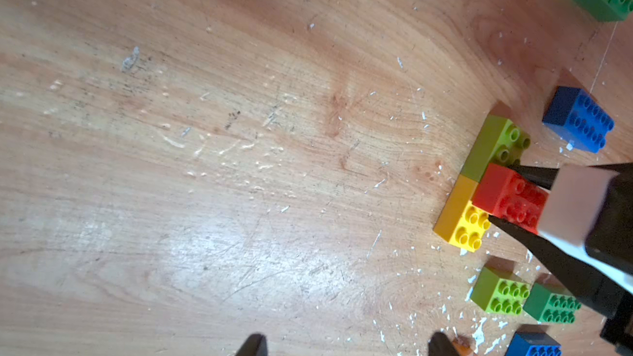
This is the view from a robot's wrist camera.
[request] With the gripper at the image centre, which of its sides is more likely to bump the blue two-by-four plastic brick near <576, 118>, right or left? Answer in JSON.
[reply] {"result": "right"}
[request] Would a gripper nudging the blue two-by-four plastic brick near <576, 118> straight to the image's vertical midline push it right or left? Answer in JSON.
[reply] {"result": "left"}
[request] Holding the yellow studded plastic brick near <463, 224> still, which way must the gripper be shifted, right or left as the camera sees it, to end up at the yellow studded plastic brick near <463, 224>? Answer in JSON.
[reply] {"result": "right"}
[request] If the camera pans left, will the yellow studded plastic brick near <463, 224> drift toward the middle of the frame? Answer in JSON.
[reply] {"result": "no"}
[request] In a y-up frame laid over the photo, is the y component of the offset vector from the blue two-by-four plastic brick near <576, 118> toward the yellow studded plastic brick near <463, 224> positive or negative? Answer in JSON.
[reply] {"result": "negative"}
